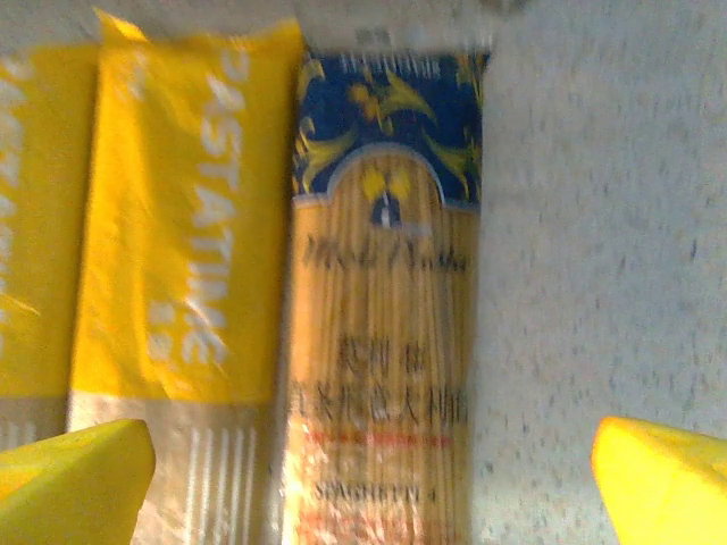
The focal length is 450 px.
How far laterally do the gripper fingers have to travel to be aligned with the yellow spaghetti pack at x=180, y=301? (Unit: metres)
left: 0.075 m
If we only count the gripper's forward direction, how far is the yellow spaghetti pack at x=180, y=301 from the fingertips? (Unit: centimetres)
8.4 cm
